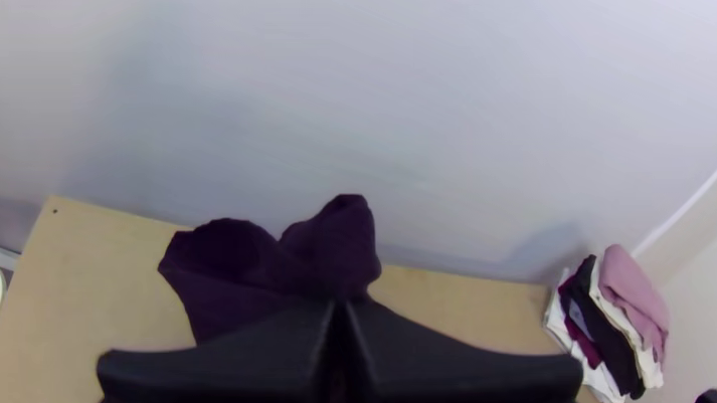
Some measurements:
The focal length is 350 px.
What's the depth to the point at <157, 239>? 0.408 m
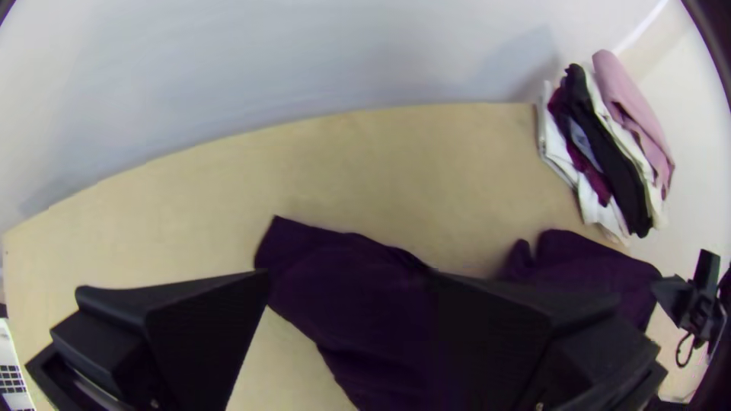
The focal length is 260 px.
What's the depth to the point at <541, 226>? 0.286 m
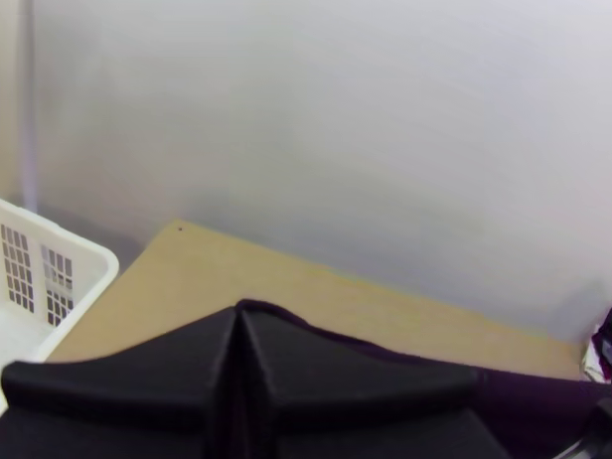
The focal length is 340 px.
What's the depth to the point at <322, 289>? 0.534 m
